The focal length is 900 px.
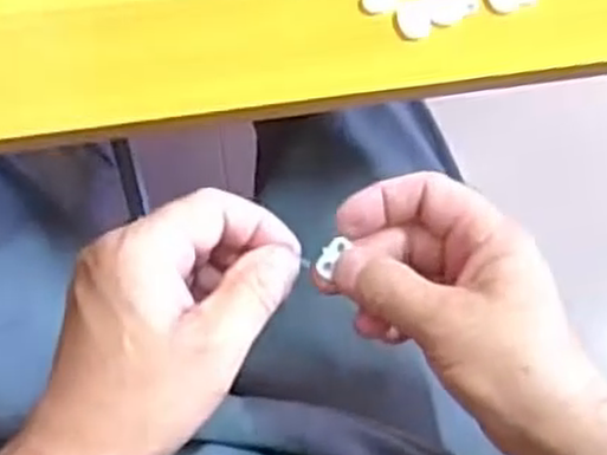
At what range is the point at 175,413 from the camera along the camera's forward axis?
0.34 meters

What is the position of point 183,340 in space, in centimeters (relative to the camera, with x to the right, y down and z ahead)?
(-4.4, 4.2, 34.2)

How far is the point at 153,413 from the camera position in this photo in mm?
337

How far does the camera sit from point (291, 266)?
38.0cm

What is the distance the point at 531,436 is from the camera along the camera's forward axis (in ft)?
1.11

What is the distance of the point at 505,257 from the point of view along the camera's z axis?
1.191ft

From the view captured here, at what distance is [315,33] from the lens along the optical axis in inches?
19.23

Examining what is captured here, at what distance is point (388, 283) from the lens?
0.37 metres

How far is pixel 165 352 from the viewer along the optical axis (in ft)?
1.11

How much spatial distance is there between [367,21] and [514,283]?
19.0 cm

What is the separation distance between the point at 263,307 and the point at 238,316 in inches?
0.51

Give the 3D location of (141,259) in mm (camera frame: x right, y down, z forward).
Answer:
(-60, 12, 345)

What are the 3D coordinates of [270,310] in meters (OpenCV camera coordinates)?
(-0.013, 0.033, 0.363)

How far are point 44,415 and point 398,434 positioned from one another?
0.19m

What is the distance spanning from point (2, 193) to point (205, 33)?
0.606 ft

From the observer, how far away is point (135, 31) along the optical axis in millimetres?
501
